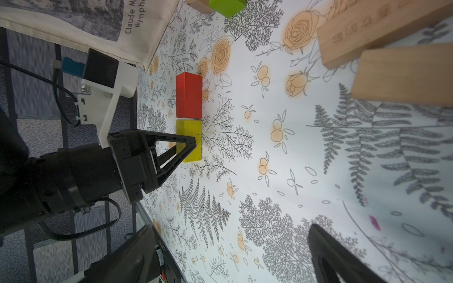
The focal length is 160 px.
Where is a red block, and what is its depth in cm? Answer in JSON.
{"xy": [189, 81], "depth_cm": 22.8}
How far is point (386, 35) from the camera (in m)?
0.085
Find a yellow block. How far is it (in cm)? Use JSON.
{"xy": [187, 127], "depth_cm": 23.2}
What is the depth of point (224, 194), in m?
0.214
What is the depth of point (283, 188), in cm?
14.8
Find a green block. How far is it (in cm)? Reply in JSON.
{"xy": [225, 9], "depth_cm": 17.8}
